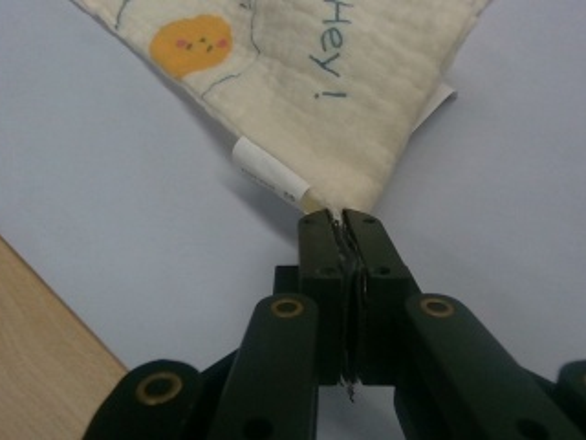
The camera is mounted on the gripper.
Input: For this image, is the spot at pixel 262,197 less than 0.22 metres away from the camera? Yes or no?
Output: yes
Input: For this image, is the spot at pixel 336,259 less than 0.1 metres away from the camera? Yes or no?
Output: yes
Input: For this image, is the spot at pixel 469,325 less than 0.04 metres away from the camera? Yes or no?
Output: no
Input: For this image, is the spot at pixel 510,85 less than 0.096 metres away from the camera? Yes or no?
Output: no
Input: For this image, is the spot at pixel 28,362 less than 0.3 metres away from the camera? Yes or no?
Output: yes
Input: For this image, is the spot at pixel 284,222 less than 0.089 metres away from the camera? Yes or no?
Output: no
